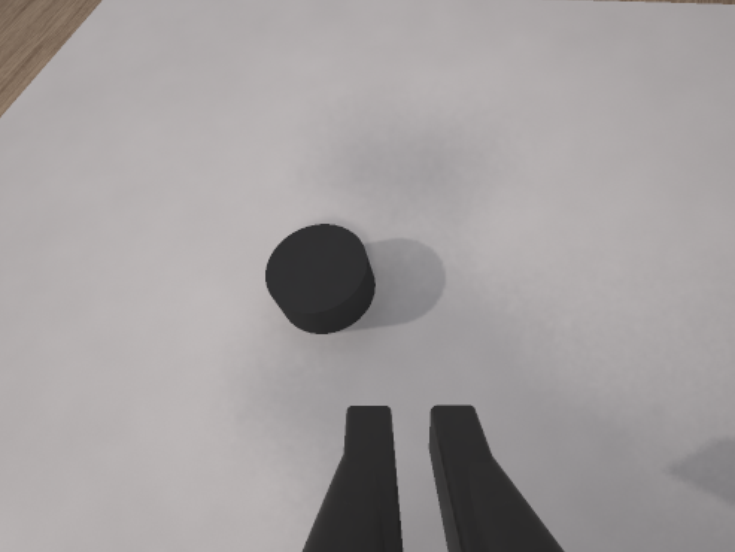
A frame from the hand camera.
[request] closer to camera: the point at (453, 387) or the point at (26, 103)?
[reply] Of the point at (453, 387) and the point at (26, 103), the camera is closer to the point at (453, 387).
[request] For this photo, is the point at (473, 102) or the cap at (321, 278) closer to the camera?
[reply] Comparing the point at (473, 102) with the cap at (321, 278), the nearer to the camera is the cap at (321, 278).
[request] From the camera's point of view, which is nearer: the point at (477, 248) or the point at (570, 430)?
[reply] Looking at the point at (477, 248) and the point at (570, 430), the camera sits closer to the point at (570, 430).
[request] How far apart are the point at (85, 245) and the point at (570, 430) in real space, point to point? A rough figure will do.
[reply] The distance from the point at (85, 245) to the point at (570, 430) is 0.23 meters.
